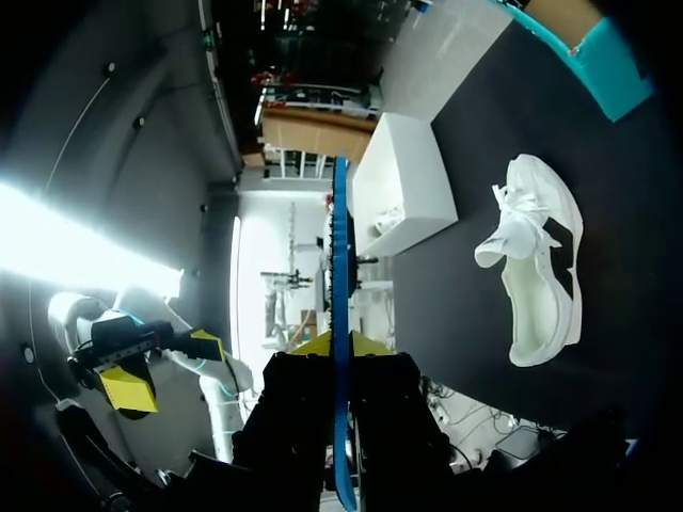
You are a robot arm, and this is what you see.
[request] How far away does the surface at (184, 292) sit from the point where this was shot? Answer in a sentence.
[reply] The picture puts the surface at (184, 292) at a depth of 3.40m.
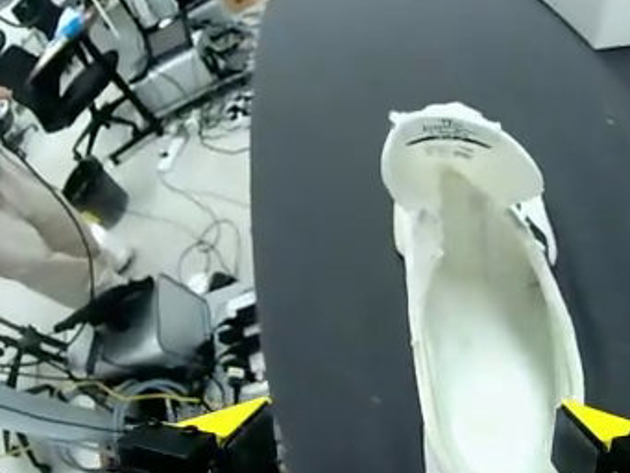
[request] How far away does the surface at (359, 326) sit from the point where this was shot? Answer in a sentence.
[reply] The picture puts the surface at (359, 326) at a depth of 0.28m.
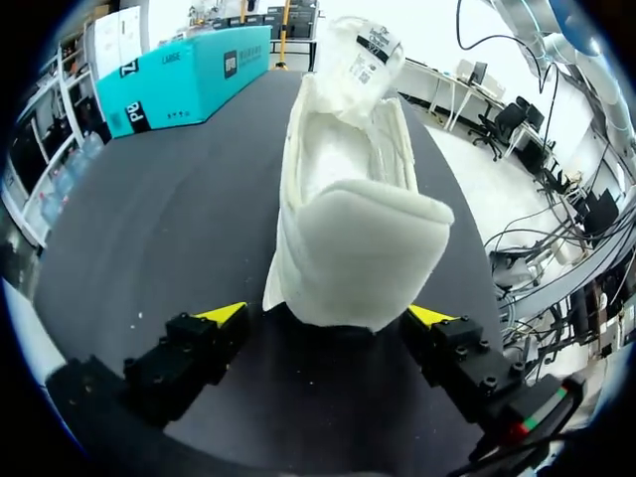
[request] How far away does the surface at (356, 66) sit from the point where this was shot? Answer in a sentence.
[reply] The picture puts the surface at (356, 66) at a depth of 0.12m.
